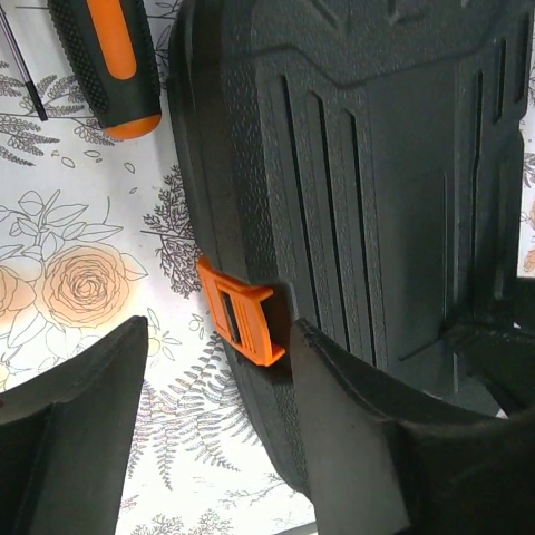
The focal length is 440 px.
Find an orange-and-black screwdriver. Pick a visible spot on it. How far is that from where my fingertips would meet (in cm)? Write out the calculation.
Where the fingertips would meet: at (216, 328), depth ≈ 14.9 cm
Orange-and-black screwdriver: at (108, 50), depth ≈ 14.2 cm
Forward = object depth - fingertip depth = 14.2 - 14.9 = -0.7 cm
Right of the fingertips ≈ -3.6 cm
Down from the fingertips ≈ -9.2 cm
Straight-line distance = √(forward² + right² + down²) = √((-0.7)² + (-3.6)² + (-9.2)²) = 9.9 cm
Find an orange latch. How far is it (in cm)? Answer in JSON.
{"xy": [242, 324], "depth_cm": 16.5}
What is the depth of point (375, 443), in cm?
6.8
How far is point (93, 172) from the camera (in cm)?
17.7
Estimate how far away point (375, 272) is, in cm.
16.9
